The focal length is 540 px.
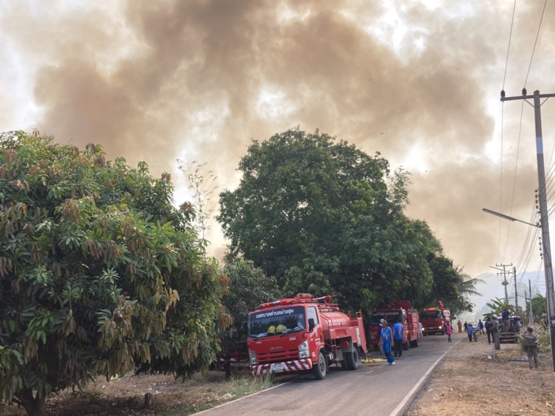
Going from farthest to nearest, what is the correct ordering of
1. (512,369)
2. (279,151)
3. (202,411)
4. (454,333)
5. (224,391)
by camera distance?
(454,333)
(279,151)
(512,369)
(224,391)
(202,411)

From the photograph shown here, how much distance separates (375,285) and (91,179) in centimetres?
1970

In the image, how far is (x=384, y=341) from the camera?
74.4 ft

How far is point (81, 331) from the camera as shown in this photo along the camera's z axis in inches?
398

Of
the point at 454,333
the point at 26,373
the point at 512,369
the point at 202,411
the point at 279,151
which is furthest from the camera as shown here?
the point at 454,333

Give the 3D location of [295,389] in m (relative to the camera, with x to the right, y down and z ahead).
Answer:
(0.53, 5.35, 15.74)

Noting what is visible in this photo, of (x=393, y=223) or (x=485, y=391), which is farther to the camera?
(x=393, y=223)

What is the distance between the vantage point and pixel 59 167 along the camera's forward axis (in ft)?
36.8

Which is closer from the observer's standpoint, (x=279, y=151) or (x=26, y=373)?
(x=26, y=373)

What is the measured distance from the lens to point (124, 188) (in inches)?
517

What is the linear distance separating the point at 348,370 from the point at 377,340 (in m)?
11.2

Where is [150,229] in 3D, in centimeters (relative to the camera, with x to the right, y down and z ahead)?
(-254, 43, 1079)

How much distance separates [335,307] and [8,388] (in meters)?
14.4

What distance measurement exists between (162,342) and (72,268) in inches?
95.3

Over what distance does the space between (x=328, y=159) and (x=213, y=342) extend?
635 inches

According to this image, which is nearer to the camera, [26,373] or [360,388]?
[26,373]

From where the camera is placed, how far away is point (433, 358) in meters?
24.6

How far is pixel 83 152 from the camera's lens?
42.3 feet

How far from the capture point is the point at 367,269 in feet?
91.2

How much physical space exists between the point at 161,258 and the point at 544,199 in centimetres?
1465

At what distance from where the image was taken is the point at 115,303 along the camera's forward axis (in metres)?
10.0

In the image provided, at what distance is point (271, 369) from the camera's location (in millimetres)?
17447

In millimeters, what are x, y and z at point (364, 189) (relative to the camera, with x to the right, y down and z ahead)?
(4616, -977, 28707)
